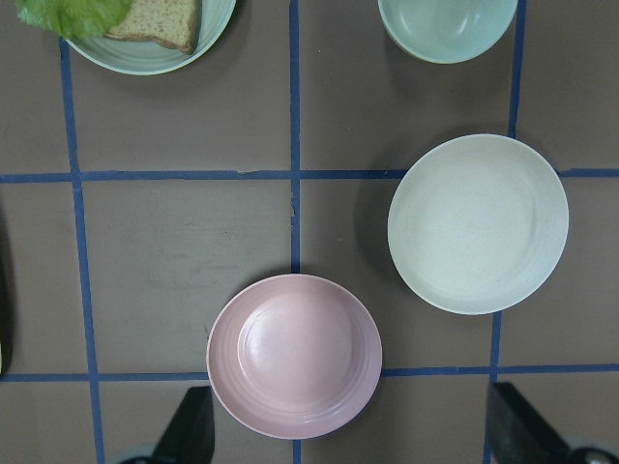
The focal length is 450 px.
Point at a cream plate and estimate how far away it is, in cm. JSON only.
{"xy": [478, 226], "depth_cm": 51.4}
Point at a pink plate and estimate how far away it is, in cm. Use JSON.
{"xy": [295, 350], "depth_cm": 53.8}
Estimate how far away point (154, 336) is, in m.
0.53
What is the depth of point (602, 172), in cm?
51.3
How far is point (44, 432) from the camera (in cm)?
54.8
